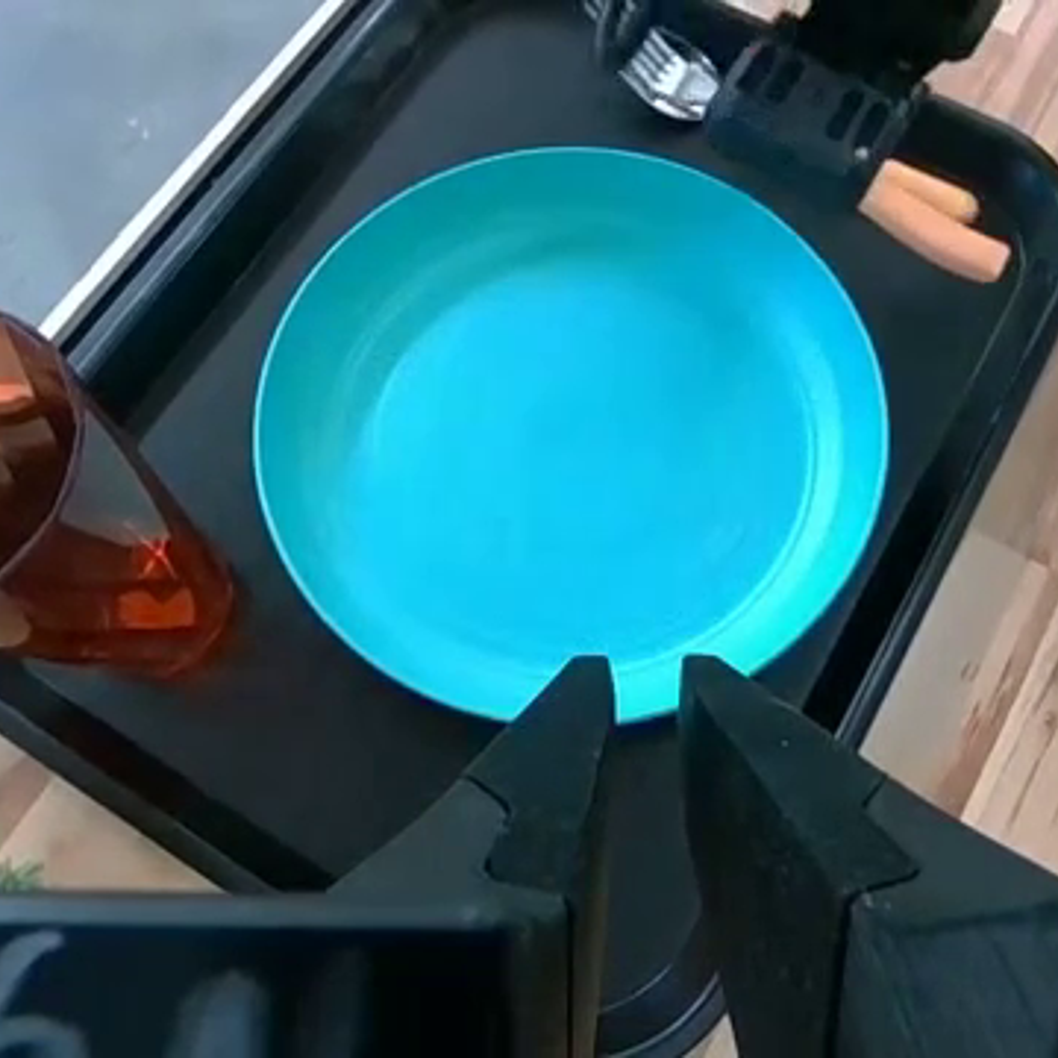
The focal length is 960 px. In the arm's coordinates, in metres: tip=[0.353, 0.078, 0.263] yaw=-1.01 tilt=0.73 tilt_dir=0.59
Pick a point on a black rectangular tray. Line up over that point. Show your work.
Black rectangular tray: pixel (277, 762)
Where the gripper would land: (618, 851)
Error right in the image ≈ -0.132 m
Error up in the image ≈ 0.034 m
Image right, in the arm's axes = (cos(yaw), sin(yaw)) = (cos(-1.01), sin(-1.01)) = (0.532, -0.847)
Image up, in the arm's axes = (-sin(yaw), cos(yaw)) = (0.847, 0.532)
Move = error right × image right + error up × image up = -0.132 × (0.532, -0.847) + 0.034 × (0.847, 0.532) = (-0.041, 0.130) m
Target = tip + move = (0.353, 0.078) + (-0.041, 0.130) = (0.312, 0.208) m
Length of the move = √((-0.041)² + 0.130²) = 0.136 m
Already lined up (within 0.02 m)? 0.136 ≥ 0.02, so no
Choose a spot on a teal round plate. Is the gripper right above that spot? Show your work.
Teal round plate: pixel (571, 412)
Where the gripper would land: (618, 851)
Error right in the image ≈ -0.016 m
Error up in the image ≈ 0.181 m
Image right, in the arm's axes = (cos(yaw), sin(yaw)) = (cos(-1.01), sin(-1.01)) = (0.532, -0.847)
Image up, in the arm's axes = (-sin(yaw), cos(yaw)) = (0.847, 0.532)
Move = error right × image right + error up × image up = -0.016 × (0.532, -0.847) + 0.181 × (0.847, 0.532) = (0.145, 0.110) m
Target = tip + move = (0.353, 0.078) + (0.145, 0.110) = (0.498, 0.188) m
Length of the move = √(0.145² + 0.110²) = 0.182 m
Lined up (within 0.02 m)? 0.182 ≥ 0.02, so no
